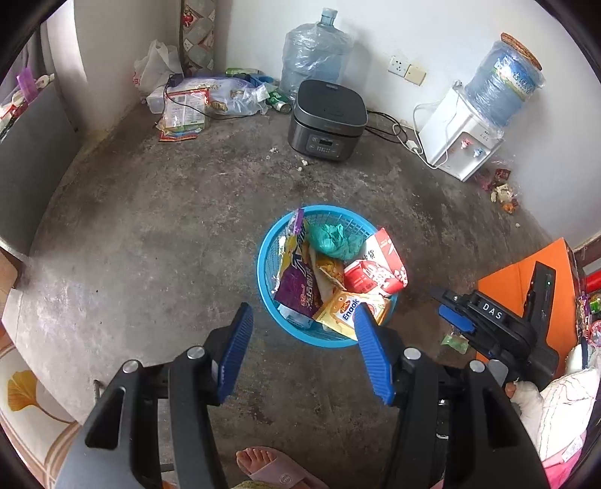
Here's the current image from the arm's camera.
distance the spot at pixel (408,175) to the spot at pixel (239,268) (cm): 77.3
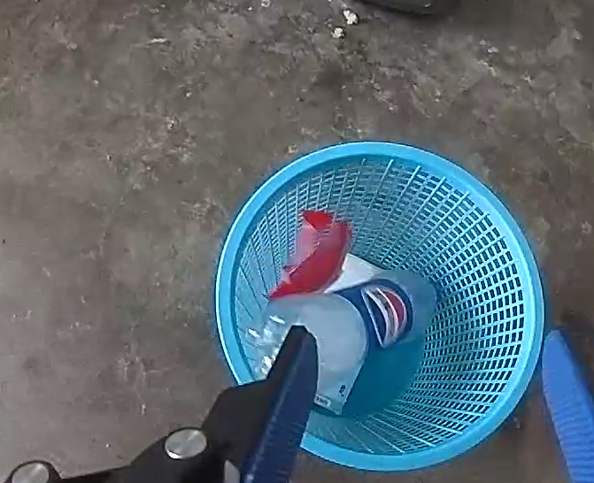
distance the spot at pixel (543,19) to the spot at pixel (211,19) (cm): 56.1
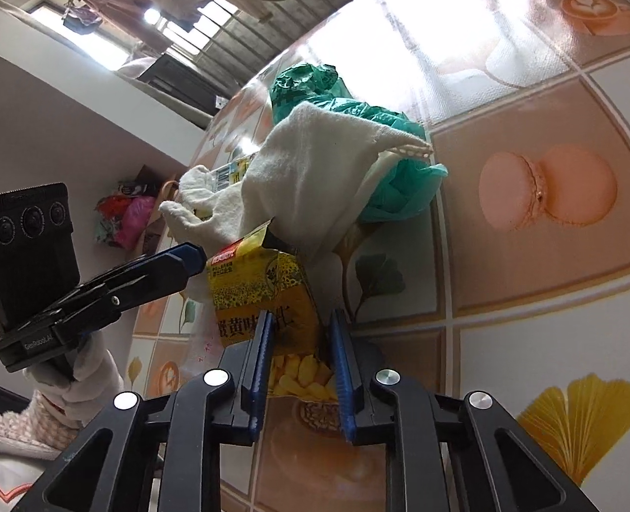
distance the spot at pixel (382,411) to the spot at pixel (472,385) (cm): 6.7
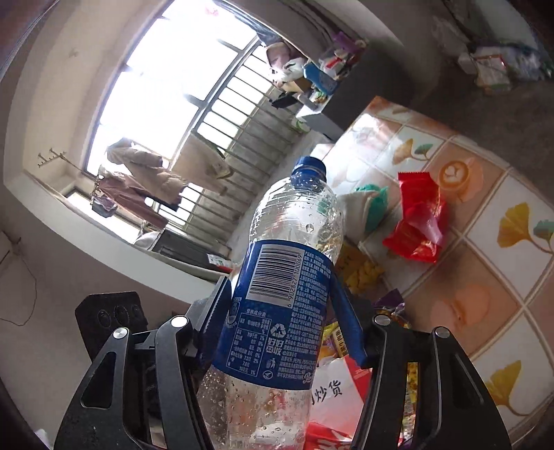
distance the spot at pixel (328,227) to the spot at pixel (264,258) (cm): 4.3
